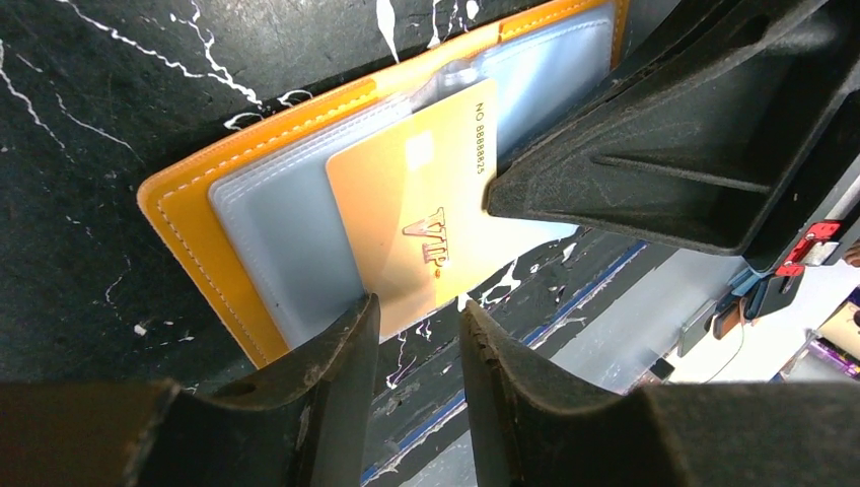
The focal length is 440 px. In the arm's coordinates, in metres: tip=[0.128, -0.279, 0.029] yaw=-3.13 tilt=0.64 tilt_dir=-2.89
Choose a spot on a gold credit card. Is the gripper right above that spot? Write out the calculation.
Gold credit card: pixel (410, 178)
Where the gripper would land: (405, 289)
Offset right in the picture ≈ 0.004 m
Offset up in the picture ≈ 0.045 m
Picture right, in the arm's axes = (cos(yaw), sin(yaw)) = (cos(-3.13), sin(-3.13)) = (-1.000, -0.012)
Picture up, in the arm's axes = (-sin(yaw), cos(yaw)) = (0.012, -1.000)
Move = offset right × picture right + offset up × picture up = 0.004 × (-1.000, -0.012) + 0.045 × (0.012, -1.000) = (-0.003, -0.045) m
Target = tip + move = (0.128, -0.279) + (-0.003, -0.045) = (0.125, -0.324) m
Distance to move = √((-0.003)² + (-0.045)²) = 0.045 m
Lined up (within 0.02 m)? 0.045 ≥ 0.02, so no
